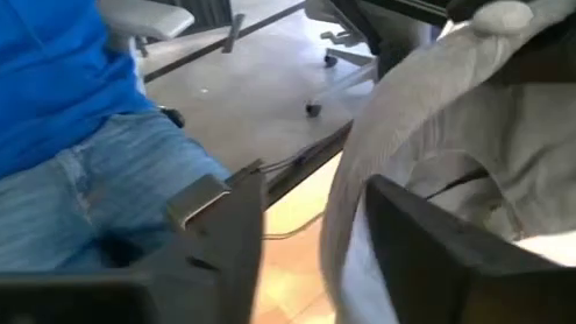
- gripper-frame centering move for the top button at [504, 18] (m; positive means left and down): [-0.060, -0.045]
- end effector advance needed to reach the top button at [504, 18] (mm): 29
